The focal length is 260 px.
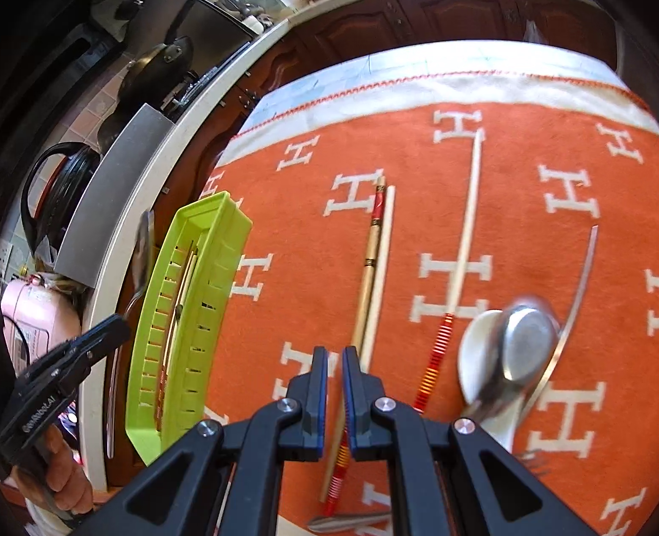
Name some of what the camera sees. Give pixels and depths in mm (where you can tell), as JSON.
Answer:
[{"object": "metal utensil", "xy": [349, 522]}, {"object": "white ceramic spoon", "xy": [480, 355], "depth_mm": 113}, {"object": "steel spoon", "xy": [526, 342], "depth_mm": 93}, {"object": "orange blanket", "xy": [522, 257], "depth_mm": 124}, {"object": "thin curved metal handle", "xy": [579, 291]}]

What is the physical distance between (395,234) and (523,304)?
97 millimetres

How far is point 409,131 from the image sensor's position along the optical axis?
20.7 centimetres

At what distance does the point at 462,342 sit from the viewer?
0.120 metres

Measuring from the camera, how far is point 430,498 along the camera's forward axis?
0.037 m

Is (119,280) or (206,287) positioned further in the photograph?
(119,280)

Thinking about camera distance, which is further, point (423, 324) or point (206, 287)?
point (206, 287)

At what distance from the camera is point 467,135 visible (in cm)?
17.4

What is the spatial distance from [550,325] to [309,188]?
0.221 metres

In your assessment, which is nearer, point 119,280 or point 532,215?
point 532,215

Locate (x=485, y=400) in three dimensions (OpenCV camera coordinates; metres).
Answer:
(0.074, 0.061, 0.094)

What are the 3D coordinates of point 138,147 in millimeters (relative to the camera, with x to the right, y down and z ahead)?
(-352, -231, 345)

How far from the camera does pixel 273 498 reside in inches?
1.73

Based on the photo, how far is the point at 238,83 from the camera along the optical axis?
0.470m

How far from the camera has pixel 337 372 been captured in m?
0.157

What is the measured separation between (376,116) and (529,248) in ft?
0.654

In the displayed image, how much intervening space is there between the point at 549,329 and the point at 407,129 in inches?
7.88

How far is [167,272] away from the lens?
0.905 feet
